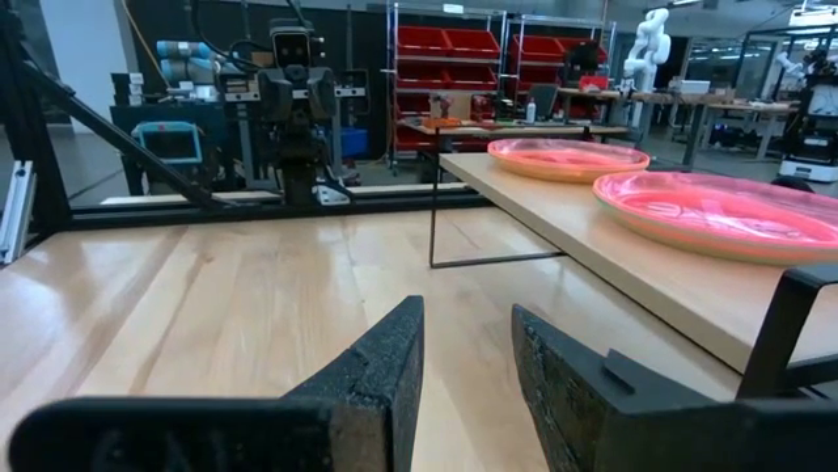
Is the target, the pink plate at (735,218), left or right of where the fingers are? right
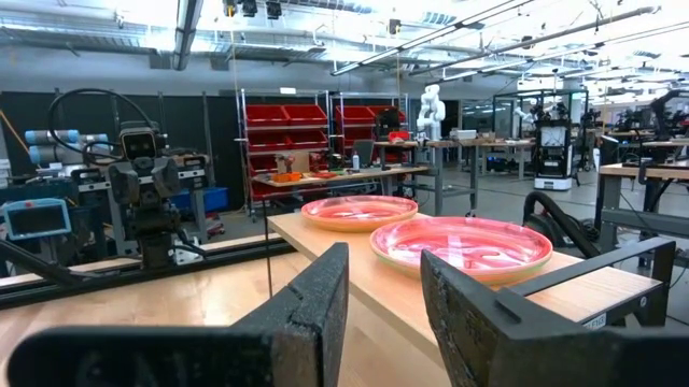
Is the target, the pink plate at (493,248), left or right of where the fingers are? right
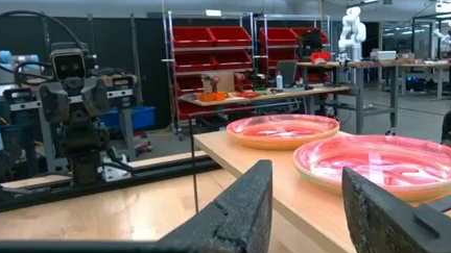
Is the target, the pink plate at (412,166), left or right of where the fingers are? right
